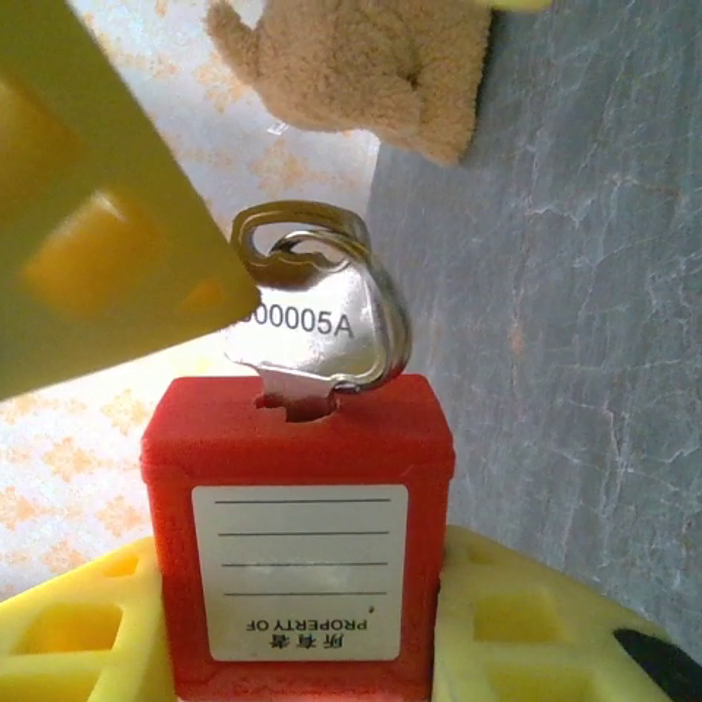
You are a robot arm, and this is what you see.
What's the left-right, up-down, front-back correction to get the jaws on the red lock at (299,530)? -> Travel 0.001 m to the left, 0.022 m up and 0.015 m back.
What's the left-right, up-down, front-back correction to get the jaws on the silver key at (328,332)? -> Travel 0.002 m to the right, 0.043 m up and 0.003 m back.
What's the left-right, up-down, front-back correction to get the jaws on the brown teddy bear at (389,69)? -> Travel 0.045 m to the right, 0.075 m up and 0.290 m forward.
